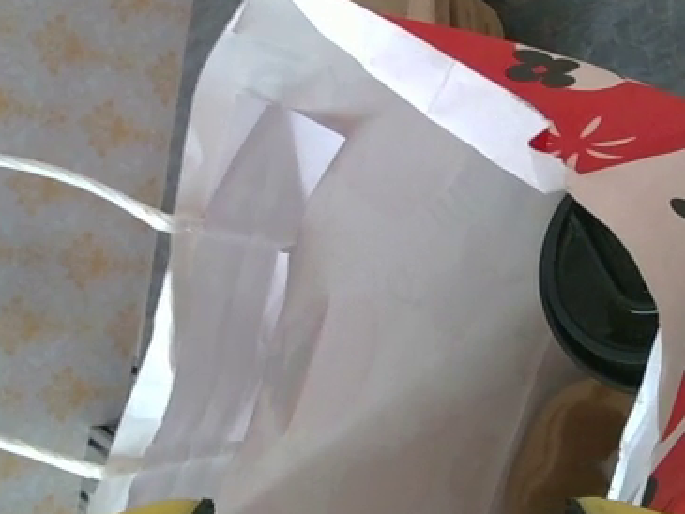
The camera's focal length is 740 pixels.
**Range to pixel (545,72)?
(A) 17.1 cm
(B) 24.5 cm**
(A)

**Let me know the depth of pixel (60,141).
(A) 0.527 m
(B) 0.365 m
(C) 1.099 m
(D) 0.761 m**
(D)

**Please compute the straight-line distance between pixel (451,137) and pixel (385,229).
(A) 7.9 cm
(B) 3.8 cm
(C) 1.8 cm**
(B)

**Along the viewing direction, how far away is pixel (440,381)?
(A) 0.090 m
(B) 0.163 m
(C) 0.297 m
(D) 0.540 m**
(C)

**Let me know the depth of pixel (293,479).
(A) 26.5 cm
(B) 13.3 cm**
(A)

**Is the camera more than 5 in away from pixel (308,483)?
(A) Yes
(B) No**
(A)

